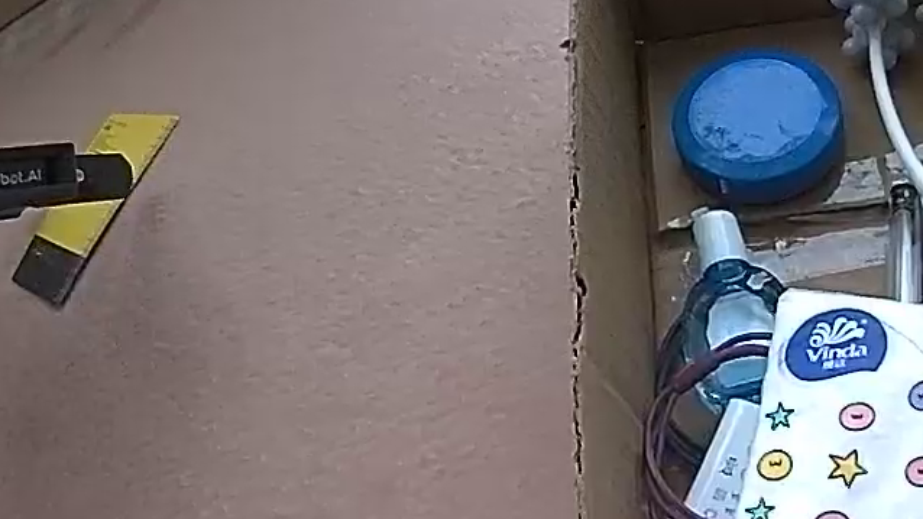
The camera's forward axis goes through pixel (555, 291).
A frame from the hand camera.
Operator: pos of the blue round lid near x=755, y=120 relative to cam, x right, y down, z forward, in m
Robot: 0.054, -0.058, 0.243
